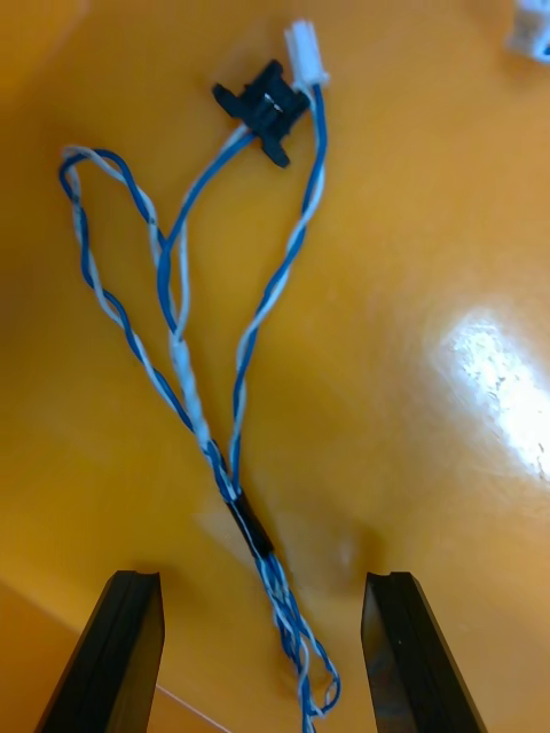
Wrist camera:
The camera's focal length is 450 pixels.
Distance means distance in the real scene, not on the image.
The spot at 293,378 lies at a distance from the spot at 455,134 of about 5 cm.
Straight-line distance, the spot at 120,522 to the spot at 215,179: 7 cm.
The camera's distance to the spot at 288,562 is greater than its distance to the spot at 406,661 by 3 cm.
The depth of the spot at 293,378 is 9 cm.
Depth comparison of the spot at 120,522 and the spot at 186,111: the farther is the spot at 120,522.
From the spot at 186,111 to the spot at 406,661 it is 10 cm.
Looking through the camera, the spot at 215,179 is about 8 cm away.
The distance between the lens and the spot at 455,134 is 7 cm.
